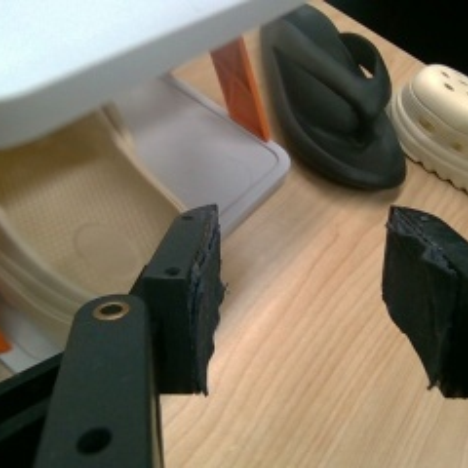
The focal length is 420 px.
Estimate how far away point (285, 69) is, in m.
0.383
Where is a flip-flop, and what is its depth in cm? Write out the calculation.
Pixel: (332, 100)
Edges: (276, 112), (390, 87)
Apparent size = √((390 − 276)² + (112 − 87)²) = 117 px
Real size ≈ 10.0 cm
Distance from the camera = focal length × real size ÷ apparent size = 420 × 10.0 ÷ 117 = 35.9 cm
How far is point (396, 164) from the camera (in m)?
0.358
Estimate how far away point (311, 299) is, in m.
0.282
